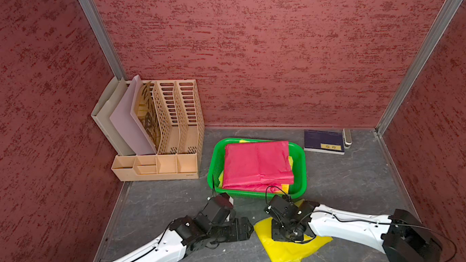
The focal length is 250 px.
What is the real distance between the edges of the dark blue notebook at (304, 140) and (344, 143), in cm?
18.4
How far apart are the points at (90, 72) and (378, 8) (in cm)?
100.9
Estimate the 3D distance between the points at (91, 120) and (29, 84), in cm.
24.2
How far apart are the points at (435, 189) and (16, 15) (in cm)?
135.2
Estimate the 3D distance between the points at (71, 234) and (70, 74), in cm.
49.6
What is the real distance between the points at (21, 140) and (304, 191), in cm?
83.0
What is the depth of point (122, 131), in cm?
91.5
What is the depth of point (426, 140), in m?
0.959
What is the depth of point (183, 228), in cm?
58.1
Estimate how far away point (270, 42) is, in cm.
92.0
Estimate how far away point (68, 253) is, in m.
0.756
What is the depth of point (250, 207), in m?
0.955
